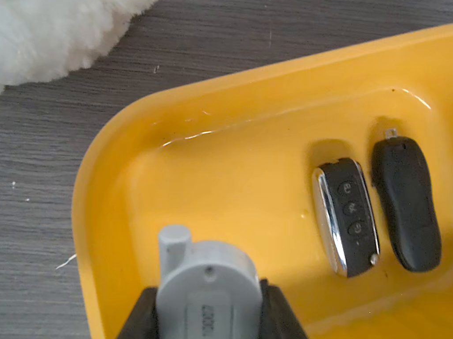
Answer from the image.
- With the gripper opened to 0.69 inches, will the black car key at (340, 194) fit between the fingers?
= no
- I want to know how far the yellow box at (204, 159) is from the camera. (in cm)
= 19.1
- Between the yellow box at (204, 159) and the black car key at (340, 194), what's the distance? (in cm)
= 8.4
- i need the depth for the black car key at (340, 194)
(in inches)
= 7.0
